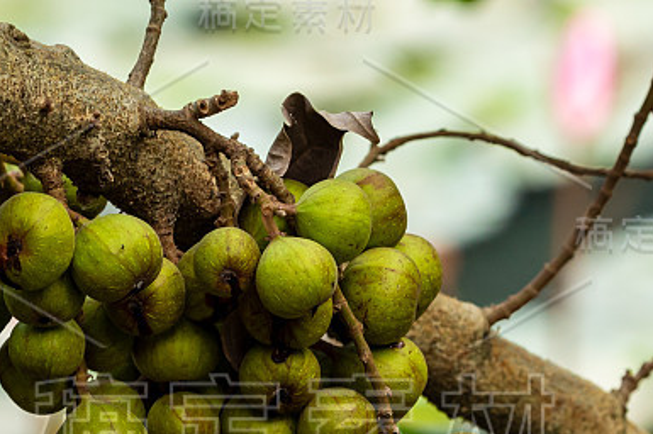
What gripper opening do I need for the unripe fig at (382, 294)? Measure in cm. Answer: About 3 centimetres across.
